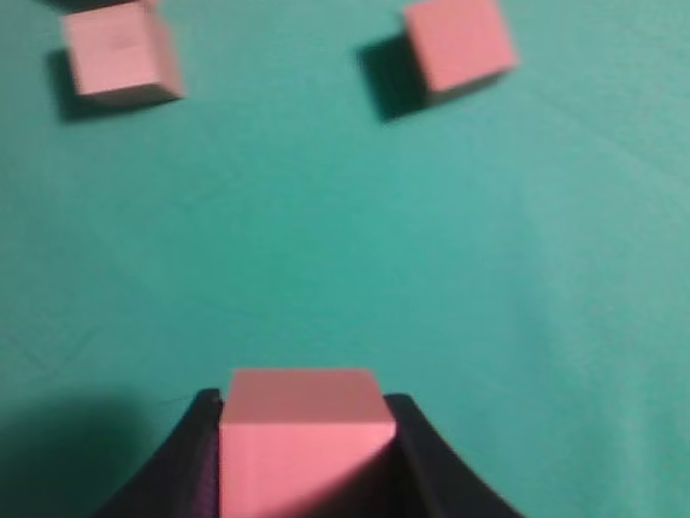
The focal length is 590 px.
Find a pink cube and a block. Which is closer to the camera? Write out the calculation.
Pink cube: pixel (121, 53), depth ≈ 21.8 cm
Block: pixel (306, 434), depth ≈ 10.1 cm
Comparison: 10.1 < 21.8
Closer to the camera: block
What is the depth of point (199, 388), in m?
0.26
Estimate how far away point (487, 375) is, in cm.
24.5
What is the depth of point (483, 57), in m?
0.21
